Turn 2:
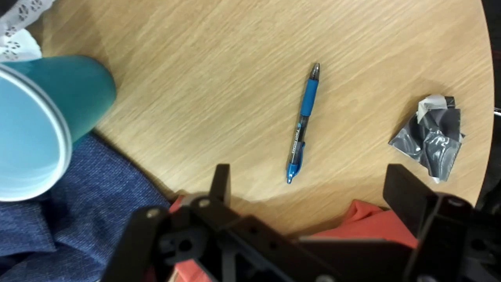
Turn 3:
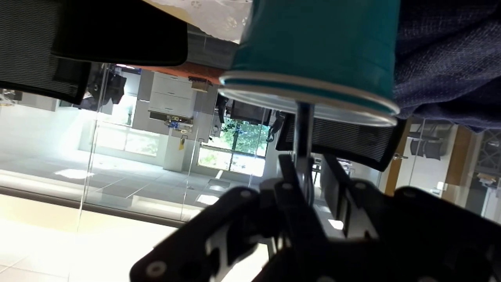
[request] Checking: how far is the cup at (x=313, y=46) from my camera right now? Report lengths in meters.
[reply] 0.125 m
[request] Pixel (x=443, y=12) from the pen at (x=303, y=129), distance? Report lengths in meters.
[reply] 0.172 m
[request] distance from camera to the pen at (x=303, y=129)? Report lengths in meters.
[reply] 0.159 m
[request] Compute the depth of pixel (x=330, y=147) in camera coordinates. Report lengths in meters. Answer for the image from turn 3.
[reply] 1.143 m
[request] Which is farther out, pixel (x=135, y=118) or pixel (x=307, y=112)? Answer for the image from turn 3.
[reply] pixel (x=135, y=118)
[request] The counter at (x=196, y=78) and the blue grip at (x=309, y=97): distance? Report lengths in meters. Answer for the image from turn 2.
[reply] 0.114 m
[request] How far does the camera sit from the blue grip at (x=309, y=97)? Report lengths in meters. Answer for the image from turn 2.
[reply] 0.284 m
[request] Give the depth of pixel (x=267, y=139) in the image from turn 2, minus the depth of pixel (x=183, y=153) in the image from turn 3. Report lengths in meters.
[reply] -5.256 m
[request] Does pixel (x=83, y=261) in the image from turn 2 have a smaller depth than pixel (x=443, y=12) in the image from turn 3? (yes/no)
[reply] no
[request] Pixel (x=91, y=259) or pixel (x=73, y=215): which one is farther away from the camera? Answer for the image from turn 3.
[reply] pixel (x=73, y=215)
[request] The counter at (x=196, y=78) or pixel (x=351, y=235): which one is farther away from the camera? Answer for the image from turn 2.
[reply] pixel (x=351, y=235)
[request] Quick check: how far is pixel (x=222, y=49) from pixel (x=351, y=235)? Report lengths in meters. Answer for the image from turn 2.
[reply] 0.251 m
